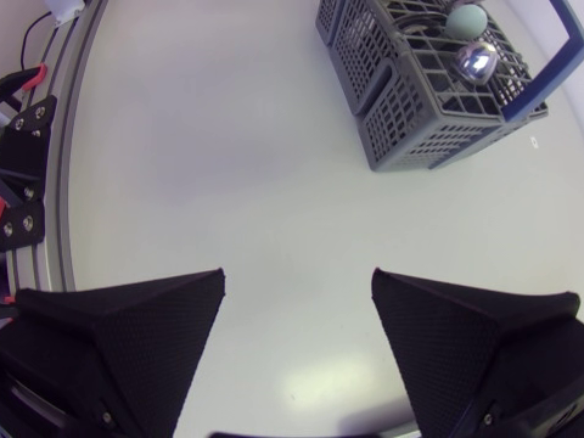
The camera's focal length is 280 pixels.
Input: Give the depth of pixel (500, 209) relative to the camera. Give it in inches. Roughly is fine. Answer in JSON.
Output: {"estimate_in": 10}
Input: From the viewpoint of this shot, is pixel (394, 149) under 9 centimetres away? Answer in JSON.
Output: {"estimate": false}
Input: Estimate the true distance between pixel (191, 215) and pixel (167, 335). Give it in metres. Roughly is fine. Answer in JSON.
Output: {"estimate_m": 0.18}
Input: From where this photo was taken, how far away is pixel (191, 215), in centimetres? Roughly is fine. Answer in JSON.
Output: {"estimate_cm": 23}
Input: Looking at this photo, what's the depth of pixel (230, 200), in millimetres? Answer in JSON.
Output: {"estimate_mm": 236}
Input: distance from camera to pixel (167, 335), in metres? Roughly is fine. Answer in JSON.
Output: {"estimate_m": 0.07}
